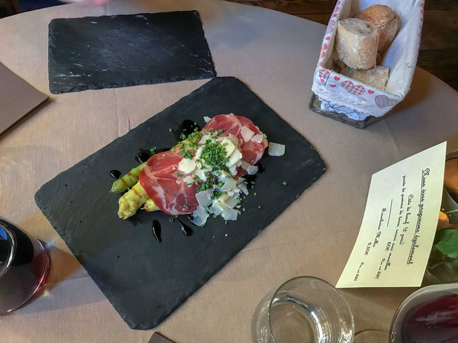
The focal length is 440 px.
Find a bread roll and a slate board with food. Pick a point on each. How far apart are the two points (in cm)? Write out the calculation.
Bread roll: pixel (357, 43), depth ≈ 48.5 cm
Slate board with food: pixel (179, 198), depth ≈ 49.3 cm
Difference across the image ≈ 26.3 cm
Depth difference = 49.3 - 48.5 = 0.8 cm
Straight-line distance = sqrt(difference across the image^2 + depth difference^2) = sqrt(26.3^2 + 0.8^2) = 26.3 cm
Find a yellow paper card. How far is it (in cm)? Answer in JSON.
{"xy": [398, 224], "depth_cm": 41.2}
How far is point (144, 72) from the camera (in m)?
0.588
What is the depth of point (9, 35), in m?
0.589
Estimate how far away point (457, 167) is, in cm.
42.4
